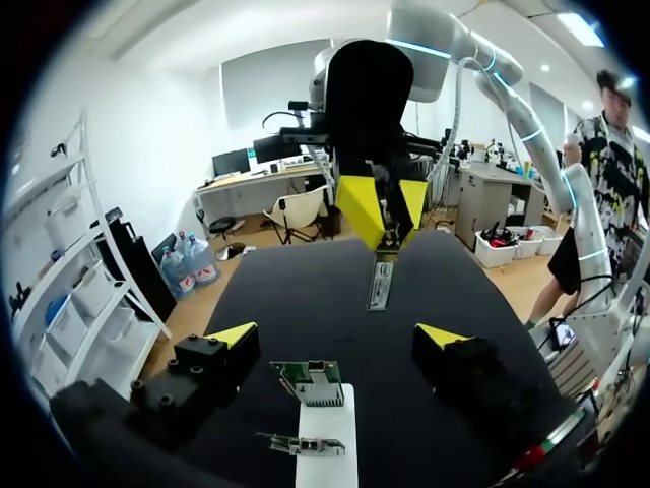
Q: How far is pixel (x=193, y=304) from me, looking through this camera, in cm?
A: 153.4 cm
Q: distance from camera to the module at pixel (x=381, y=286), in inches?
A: 5.1 in
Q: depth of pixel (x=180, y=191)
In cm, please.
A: 201.2 cm
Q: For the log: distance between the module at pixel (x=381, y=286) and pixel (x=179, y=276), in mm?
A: 2006 mm
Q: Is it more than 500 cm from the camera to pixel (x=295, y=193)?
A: No
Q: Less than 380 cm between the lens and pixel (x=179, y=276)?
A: Yes
